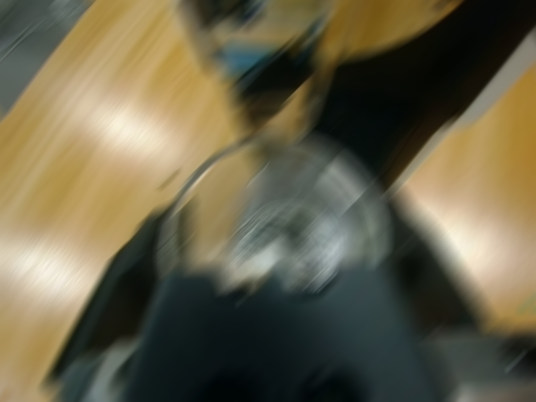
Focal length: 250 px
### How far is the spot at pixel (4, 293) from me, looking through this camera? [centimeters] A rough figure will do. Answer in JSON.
{"estimate_cm": 21}

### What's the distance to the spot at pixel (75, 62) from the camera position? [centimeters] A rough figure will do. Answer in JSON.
{"estimate_cm": 28}

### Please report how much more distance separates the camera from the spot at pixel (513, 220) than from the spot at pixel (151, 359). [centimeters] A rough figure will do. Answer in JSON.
{"estimate_cm": 13}

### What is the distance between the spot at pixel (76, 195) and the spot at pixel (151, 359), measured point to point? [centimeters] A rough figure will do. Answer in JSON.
{"estimate_cm": 25}

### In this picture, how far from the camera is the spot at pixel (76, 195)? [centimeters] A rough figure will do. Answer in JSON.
{"estimate_cm": 23}

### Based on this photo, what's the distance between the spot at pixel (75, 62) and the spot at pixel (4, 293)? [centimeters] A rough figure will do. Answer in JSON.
{"estimate_cm": 26}

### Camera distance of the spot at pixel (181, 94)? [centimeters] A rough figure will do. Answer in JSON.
{"estimate_cm": 25}

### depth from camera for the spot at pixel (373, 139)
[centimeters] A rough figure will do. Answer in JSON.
{"estimate_cm": 10}

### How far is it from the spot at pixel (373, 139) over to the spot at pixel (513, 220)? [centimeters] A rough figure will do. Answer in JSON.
{"estimate_cm": 15}

